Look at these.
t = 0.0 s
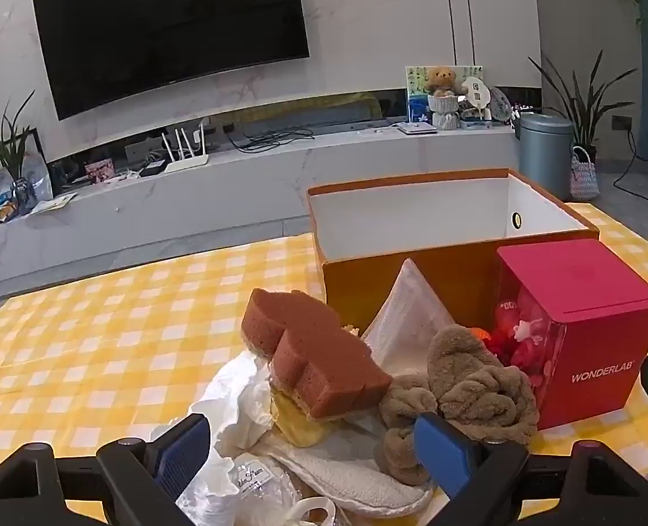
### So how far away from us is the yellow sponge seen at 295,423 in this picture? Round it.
27cm

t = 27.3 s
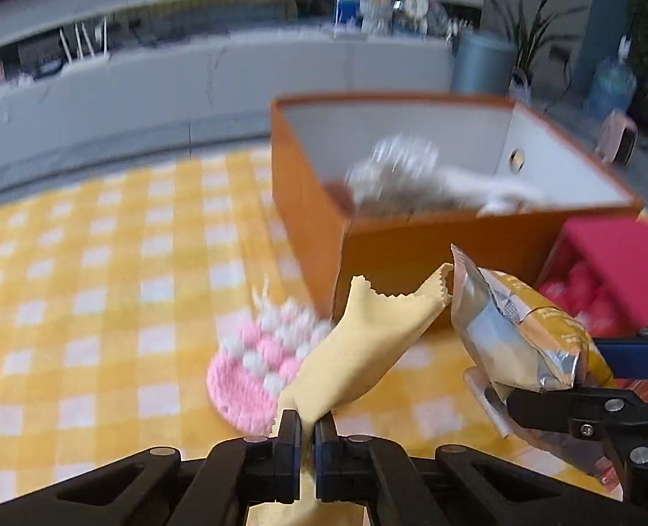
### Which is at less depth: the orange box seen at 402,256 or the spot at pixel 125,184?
the orange box seen at 402,256

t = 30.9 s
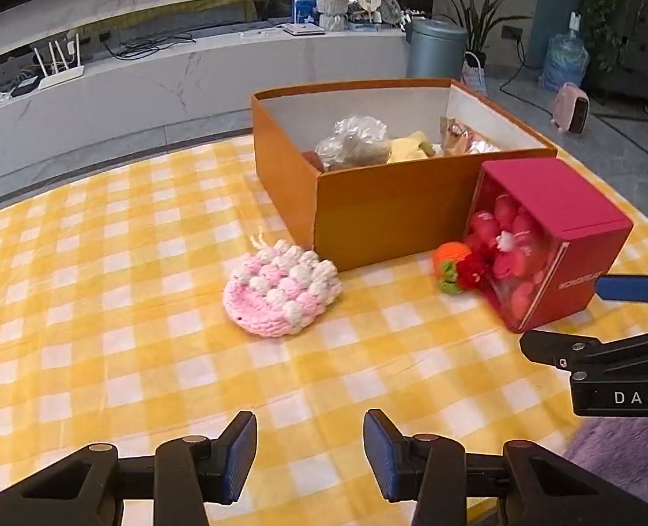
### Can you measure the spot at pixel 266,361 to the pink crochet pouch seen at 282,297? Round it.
5cm

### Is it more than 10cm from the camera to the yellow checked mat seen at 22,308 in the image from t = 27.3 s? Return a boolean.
true

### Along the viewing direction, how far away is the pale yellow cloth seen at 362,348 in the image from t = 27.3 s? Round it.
13cm

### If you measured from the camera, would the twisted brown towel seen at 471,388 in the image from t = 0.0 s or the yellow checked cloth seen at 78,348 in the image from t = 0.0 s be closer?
the twisted brown towel

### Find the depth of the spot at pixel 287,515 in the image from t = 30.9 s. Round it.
24cm

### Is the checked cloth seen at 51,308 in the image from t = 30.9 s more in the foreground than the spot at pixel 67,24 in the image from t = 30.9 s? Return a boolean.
true

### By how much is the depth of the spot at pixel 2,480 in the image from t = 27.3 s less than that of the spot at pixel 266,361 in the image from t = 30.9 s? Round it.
13cm

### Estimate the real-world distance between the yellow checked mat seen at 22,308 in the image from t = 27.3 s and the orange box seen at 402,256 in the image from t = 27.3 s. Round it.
33cm

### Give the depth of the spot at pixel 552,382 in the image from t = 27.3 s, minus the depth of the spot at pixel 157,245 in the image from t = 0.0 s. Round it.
-170cm

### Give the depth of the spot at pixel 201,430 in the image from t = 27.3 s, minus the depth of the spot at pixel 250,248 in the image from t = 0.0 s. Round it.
-42cm

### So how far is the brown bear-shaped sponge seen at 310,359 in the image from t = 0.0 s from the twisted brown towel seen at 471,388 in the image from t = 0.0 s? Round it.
12cm

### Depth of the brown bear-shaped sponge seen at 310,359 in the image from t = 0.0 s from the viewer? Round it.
27cm

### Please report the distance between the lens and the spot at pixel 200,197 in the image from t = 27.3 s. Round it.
45cm

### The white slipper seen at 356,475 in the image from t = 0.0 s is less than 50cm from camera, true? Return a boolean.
true

